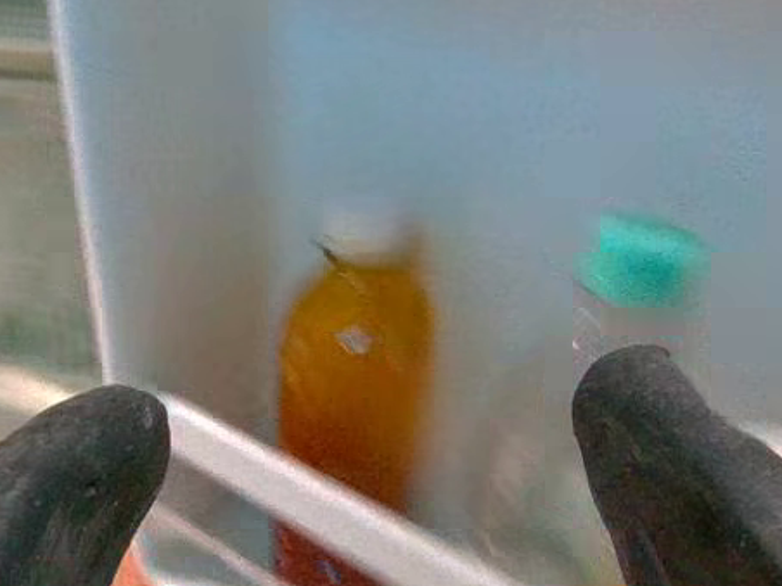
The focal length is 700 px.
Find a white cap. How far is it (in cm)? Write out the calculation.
Location: (364, 230)
Edges: (320, 231), (410, 231)
Apparent size = 410 − 320 = 90 px
Physical size ≈ 3.1 cm
Distance from the camera = focal length × physical size ÷ apparent size = 700 × 3.1 ÷ 90 = 24.1 cm
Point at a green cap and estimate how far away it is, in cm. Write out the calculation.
Location: (644, 261)
Edges: (593, 249), (695, 283)
Apparent size = √((695 − 593)² + (283 − 249)²) = 108 px
Physical size ≈ 2.4 cm
Distance from the camera = focal length × physical size ÷ apparent size = 700 × 2.4 ÷ 108 = 15.6 cm
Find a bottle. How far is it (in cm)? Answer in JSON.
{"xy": [355, 346], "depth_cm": 24.7}
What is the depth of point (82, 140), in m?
0.230
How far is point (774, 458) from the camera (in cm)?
7.1
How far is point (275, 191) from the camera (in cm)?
27.7
